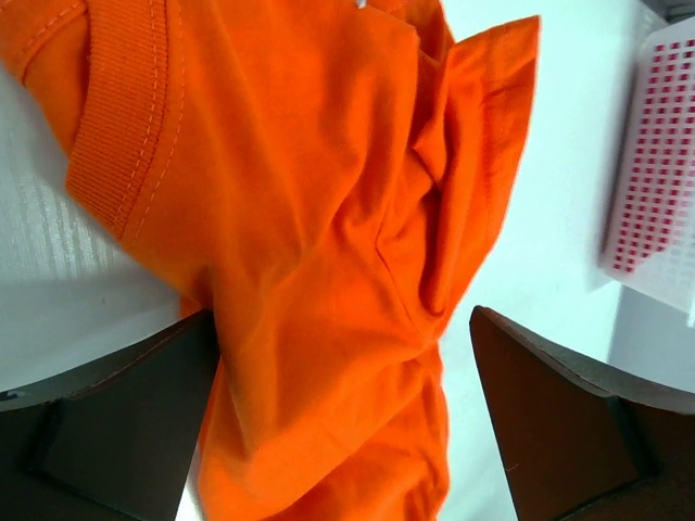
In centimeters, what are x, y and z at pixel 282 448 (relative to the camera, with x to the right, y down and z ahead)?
(-2.5, 6.8, 16.0)

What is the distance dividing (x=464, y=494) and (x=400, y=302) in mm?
272

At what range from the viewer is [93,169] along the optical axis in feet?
0.363

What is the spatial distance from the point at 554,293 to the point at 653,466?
40.8 centimetres

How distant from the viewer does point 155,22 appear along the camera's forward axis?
11.2 cm

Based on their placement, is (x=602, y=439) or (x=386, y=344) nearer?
(x=602, y=439)

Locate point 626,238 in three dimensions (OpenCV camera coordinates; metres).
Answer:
(0.329, -0.035, 0.502)

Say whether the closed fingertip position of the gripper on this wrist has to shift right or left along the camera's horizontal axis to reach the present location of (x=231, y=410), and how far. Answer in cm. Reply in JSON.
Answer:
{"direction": "left", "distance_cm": 4.1}

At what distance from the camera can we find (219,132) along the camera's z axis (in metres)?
0.125

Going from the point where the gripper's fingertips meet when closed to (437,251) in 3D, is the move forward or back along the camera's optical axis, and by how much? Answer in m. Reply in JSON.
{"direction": "forward", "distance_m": 0.059}

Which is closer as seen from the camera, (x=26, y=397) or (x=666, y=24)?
(x=26, y=397)

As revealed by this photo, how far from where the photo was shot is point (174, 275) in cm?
12.6

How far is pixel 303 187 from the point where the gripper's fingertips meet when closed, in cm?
4.8

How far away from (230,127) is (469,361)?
26.4 cm

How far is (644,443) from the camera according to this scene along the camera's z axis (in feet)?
0.203

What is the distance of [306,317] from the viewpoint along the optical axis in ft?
0.547

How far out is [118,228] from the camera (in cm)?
11.6

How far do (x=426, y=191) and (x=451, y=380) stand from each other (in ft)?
0.554

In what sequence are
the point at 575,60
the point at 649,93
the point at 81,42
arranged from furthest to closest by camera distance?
the point at 649,93
the point at 575,60
the point at 81,42

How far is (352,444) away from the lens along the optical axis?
0.652 feet

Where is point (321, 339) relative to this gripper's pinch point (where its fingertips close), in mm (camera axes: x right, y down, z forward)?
(-9, 11, 20)

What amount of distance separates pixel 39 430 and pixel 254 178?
89 millimetres

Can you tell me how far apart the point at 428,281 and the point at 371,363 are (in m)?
0.052

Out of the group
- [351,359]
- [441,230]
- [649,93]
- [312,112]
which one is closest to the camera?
[312,112]

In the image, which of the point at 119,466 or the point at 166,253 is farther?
the point at 166,253

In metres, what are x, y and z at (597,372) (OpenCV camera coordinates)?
(0.051, 0.022, 0.087)

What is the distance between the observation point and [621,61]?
17.09 inches
